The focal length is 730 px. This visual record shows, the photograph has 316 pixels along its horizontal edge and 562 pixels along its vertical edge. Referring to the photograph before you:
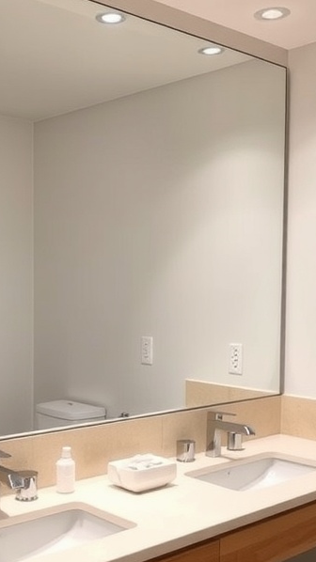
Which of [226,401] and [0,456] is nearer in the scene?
[0,456]

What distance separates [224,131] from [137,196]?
464mm

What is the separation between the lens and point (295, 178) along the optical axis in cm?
277

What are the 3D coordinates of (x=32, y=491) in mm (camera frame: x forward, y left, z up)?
(1865, 329, -549)

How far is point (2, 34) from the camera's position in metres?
2.00

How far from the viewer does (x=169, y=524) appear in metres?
1.69

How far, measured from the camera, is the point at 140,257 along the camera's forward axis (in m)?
2.38

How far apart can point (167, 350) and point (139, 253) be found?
34 centimetres

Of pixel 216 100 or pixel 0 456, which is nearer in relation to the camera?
pixel 0 456

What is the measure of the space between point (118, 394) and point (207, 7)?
1.25 meters

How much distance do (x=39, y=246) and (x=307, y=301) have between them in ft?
3.65

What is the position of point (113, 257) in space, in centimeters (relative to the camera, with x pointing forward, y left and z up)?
(230, 14, 7)

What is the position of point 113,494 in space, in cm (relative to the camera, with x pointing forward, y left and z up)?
(196, 12, -59)

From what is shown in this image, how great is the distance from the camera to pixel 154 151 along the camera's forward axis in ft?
8.04

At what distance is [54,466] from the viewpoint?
2044 millimetres

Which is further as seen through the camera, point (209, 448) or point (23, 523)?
point (209, 448)

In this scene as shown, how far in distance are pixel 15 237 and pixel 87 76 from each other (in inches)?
22.2

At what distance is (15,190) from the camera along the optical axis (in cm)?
202

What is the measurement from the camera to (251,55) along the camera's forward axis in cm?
268

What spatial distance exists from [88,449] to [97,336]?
345 mm

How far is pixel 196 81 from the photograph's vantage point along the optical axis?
8.31 feet

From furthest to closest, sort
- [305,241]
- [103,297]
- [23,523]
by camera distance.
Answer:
1. [305,241]
2. [103,297]
3. [23,523]

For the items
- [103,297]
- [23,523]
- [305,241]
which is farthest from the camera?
[305,241]
